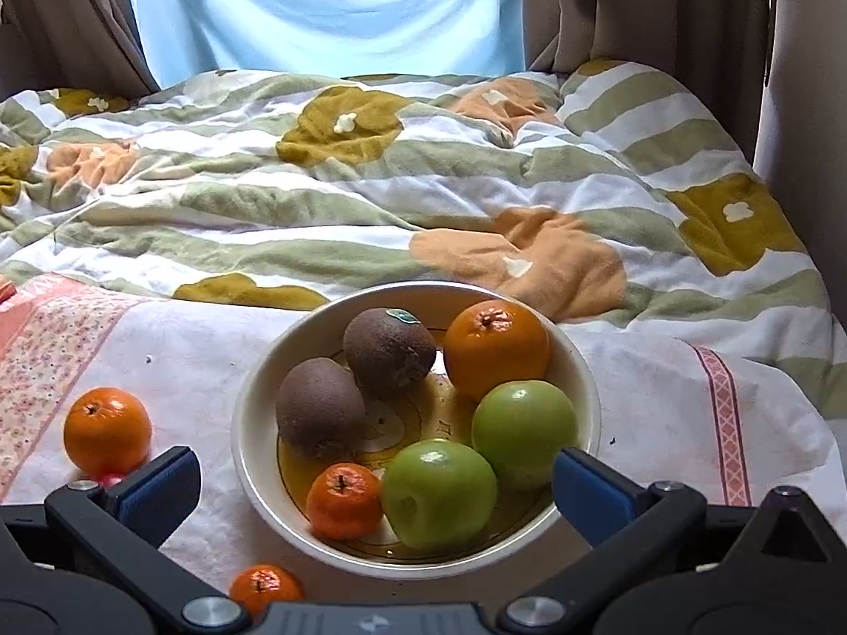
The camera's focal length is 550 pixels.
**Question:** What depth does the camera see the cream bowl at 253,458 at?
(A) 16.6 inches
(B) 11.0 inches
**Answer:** B

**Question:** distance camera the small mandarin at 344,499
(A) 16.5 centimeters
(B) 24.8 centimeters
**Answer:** B

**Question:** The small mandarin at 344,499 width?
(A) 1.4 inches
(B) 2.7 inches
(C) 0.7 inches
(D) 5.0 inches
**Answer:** A

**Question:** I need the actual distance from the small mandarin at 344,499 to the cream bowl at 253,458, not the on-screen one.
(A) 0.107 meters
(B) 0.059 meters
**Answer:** B

